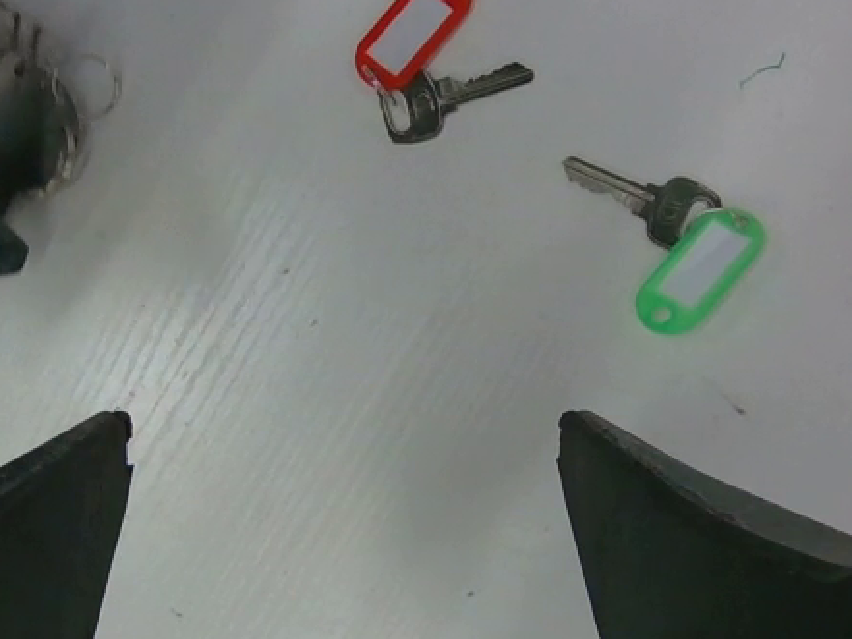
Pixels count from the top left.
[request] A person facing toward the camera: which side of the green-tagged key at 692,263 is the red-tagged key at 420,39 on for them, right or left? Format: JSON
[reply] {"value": "right"}
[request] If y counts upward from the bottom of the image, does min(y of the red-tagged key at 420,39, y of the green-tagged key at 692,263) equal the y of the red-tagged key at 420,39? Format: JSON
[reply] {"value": "no"}
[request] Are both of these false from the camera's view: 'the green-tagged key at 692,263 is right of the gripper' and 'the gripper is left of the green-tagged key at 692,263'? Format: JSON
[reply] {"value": "no"}
